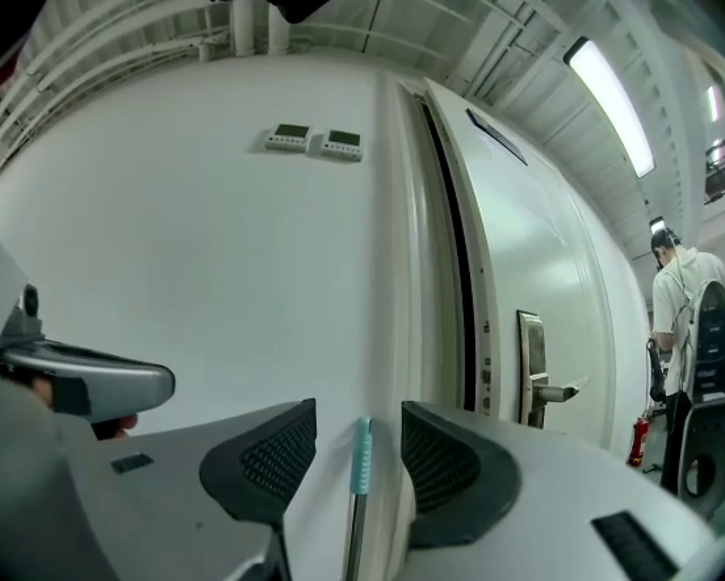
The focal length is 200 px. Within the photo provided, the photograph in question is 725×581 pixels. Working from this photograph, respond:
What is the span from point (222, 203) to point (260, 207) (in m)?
0.069

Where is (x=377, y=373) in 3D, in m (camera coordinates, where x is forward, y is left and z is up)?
(0.266, -0.022, -0.118)

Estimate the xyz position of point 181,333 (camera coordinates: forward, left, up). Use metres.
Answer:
(0.206, 0.245, -0.055)

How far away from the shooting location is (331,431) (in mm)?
226

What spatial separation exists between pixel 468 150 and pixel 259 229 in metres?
0.478

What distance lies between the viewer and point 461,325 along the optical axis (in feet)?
1.102

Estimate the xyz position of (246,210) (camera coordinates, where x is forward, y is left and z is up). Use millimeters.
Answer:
(283, 187, 132)

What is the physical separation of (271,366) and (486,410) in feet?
1.082

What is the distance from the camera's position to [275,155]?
33.1 cm

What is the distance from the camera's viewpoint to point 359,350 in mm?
270

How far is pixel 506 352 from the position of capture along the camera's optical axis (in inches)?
9.72

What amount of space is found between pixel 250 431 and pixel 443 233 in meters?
0.420

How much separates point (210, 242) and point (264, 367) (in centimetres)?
20.5

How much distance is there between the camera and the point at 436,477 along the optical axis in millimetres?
66

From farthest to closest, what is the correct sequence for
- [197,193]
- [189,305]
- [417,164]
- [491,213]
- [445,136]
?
1. [445,136]
2. [417,164]
3. [491,213]
4. [197,193]
5. [189,305]

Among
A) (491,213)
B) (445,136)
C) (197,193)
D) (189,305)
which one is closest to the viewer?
(189,305)

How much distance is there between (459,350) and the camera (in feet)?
1.041

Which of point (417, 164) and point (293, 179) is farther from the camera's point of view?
point (417, 164)

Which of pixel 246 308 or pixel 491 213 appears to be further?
pixel 491 213

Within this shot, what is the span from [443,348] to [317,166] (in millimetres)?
403

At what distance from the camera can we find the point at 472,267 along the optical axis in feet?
1.143

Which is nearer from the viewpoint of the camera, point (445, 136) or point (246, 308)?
point (246, 308)

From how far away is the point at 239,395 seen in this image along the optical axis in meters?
0.208
